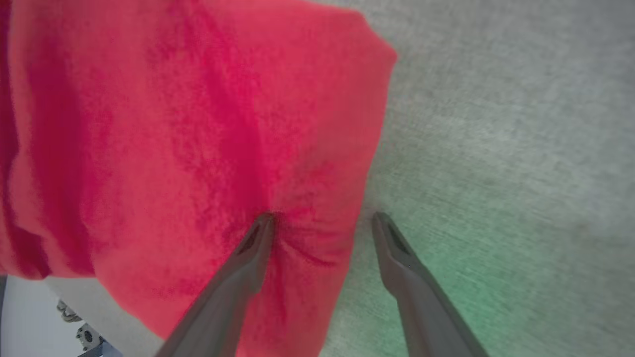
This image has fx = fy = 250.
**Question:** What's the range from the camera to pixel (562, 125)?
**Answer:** I'd say 8.4 cm.

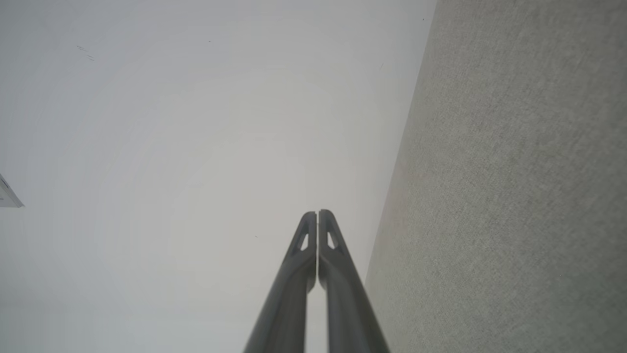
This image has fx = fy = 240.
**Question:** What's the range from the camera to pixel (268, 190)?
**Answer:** I'd say 62.1 cm.

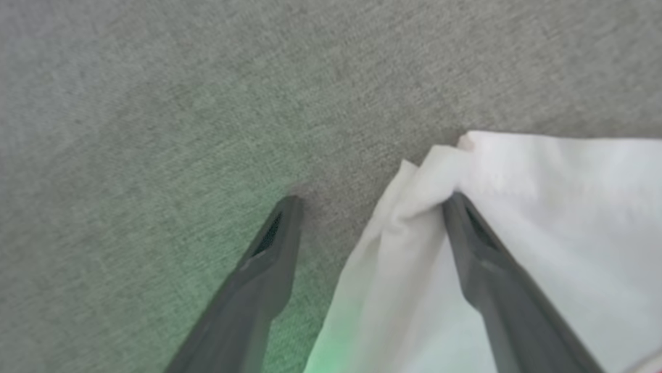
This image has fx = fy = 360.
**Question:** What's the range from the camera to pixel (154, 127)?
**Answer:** I'd say 11.8 cm.

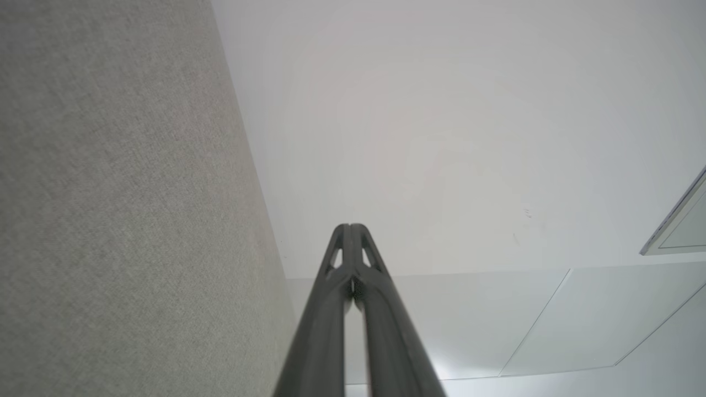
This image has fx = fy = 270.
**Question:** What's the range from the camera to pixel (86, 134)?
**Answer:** I'd say 14.3 cm.

